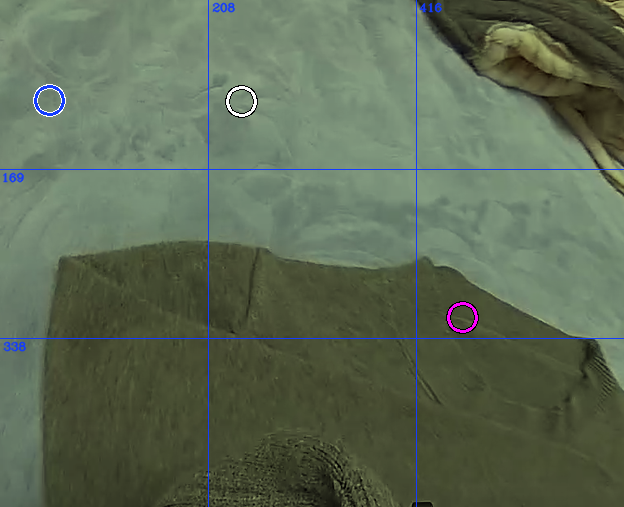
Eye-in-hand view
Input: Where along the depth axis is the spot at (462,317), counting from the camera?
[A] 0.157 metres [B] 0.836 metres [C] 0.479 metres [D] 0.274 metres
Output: D
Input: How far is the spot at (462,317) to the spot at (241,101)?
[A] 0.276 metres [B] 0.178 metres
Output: B
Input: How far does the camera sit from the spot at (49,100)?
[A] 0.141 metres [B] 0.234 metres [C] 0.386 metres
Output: B
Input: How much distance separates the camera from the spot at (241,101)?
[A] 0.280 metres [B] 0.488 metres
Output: A
